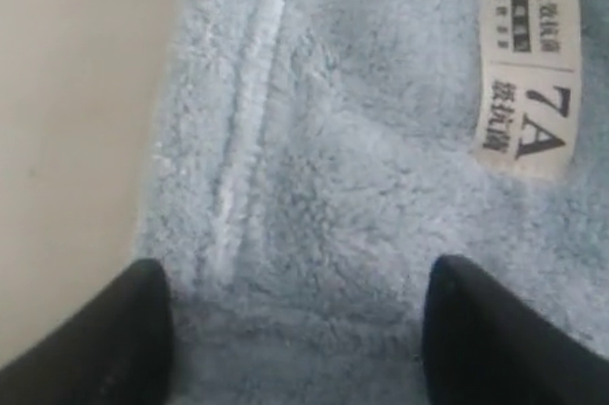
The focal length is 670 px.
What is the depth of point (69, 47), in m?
0.139
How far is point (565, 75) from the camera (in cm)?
14.1
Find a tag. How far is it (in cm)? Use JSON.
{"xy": [526, 54], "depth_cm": 14.2}
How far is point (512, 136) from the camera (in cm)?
13.6
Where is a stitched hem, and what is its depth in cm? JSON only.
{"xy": [259, 67], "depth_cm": 13.8}
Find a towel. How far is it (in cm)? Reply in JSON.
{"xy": [381, 204], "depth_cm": 13.0}
